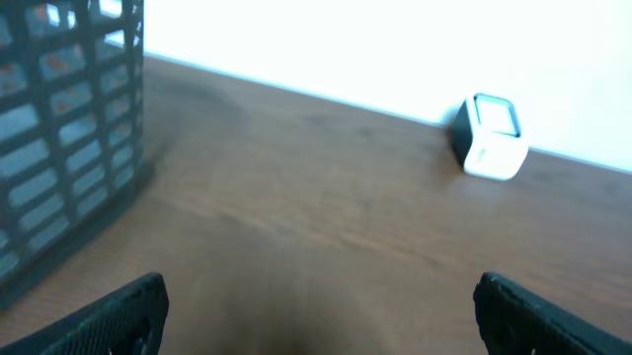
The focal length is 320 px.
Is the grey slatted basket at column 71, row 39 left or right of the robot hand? Looks like left.
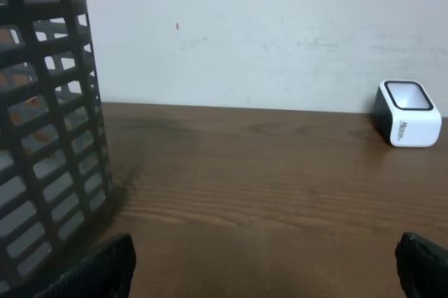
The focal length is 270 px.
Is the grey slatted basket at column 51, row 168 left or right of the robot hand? Looks like left.
